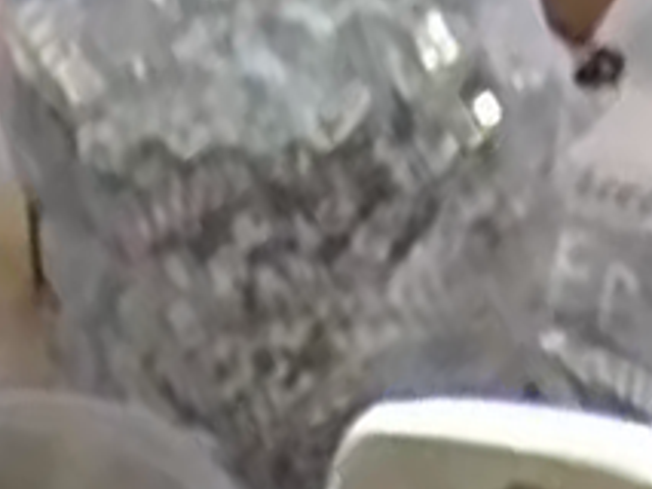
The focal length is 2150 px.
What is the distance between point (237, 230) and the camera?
0.569 meters

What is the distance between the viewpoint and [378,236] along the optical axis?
56.5 cm

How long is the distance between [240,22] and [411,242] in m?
0.078

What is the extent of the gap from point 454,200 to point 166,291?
0.082 meters

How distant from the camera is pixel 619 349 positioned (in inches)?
26.41

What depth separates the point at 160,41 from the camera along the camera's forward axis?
59.0 centimetres

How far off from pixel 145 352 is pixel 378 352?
0.207 ft

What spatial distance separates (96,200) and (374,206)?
78 mm

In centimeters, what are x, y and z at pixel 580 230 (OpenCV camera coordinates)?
(8.3, -0.5, 70.5)

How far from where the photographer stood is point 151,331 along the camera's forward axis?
0.592 metres

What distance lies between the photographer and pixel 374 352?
584 mm

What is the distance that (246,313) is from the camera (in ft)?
1.894

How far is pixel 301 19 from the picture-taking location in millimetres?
591

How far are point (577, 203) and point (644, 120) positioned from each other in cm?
3.8

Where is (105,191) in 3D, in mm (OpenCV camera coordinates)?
(-58, -14, 586)

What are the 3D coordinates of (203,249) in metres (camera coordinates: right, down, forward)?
(-0.032, 0.001, 0.575)

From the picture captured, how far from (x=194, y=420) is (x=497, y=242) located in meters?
0.096

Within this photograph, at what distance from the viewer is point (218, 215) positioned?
570 millimetres
